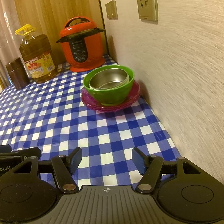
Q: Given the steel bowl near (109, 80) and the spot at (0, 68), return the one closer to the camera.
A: The steel bowl near (109, 80)
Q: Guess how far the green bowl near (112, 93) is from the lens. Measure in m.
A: 0.343 meters
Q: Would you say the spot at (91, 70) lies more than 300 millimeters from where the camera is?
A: Yes
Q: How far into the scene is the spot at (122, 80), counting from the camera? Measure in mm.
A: 415 millimeters
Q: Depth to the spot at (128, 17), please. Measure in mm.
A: 374 millimeters
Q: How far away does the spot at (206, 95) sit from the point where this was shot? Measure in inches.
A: 6.6 inches
